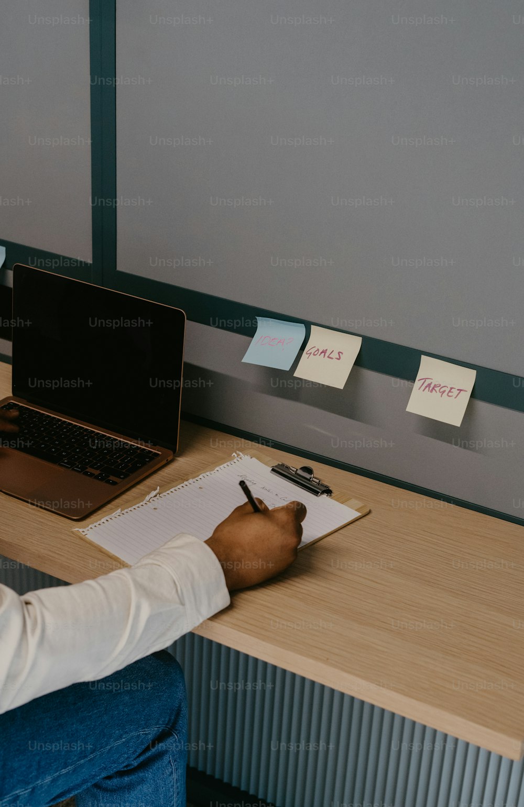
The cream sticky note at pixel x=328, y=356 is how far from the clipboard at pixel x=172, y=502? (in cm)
26.8 cm
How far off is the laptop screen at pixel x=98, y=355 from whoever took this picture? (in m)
1.561 m
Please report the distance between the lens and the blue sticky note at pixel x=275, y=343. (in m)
1.541 m
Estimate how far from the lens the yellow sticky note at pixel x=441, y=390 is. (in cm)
145.5 cm
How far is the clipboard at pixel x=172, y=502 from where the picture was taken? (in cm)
144.5 cm
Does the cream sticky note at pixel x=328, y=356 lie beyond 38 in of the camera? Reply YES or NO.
YES
